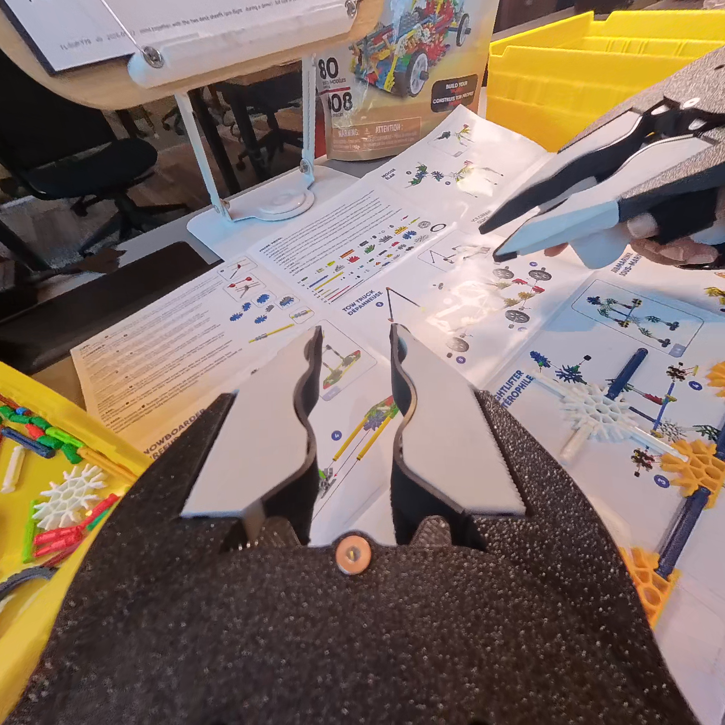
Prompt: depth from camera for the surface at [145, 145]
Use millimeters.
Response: 1497 mm.

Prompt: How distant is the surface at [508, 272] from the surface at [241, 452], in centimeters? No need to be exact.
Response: 28 cm.

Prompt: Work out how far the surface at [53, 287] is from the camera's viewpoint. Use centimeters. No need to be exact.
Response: 35 cm.

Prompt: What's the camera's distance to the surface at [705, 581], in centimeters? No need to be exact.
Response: 14 cm.

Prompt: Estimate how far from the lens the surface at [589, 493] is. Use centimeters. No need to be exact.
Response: 16 cm.

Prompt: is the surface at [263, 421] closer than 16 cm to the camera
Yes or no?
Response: Yes.

